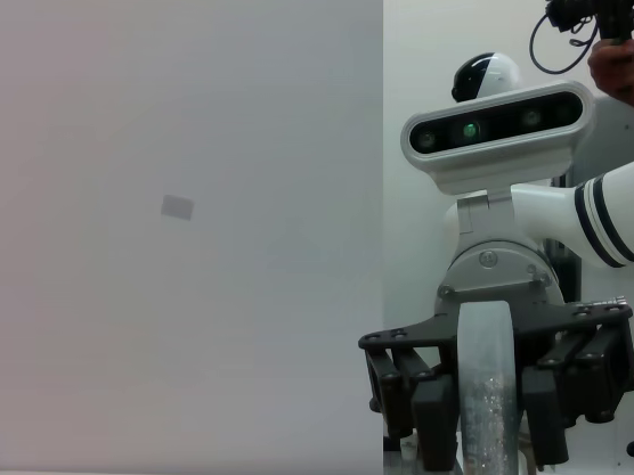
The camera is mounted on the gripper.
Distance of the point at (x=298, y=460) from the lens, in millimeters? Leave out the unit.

686

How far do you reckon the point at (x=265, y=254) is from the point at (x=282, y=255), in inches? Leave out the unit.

0.7

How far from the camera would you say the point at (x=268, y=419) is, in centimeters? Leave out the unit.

68.6

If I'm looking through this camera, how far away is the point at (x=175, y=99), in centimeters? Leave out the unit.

67.0

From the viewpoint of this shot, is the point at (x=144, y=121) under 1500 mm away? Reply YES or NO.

YES

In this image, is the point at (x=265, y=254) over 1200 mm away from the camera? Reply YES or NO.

NO

